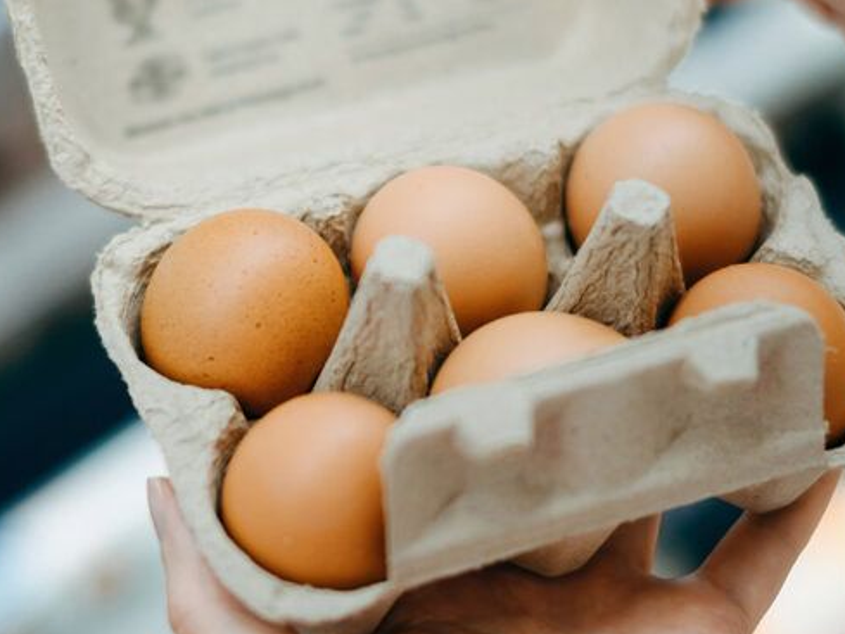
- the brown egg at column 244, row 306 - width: 4 centimetres
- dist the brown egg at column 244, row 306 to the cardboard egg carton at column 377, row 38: 9 centimetres
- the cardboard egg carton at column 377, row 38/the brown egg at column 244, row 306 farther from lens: the cardboard egg carton
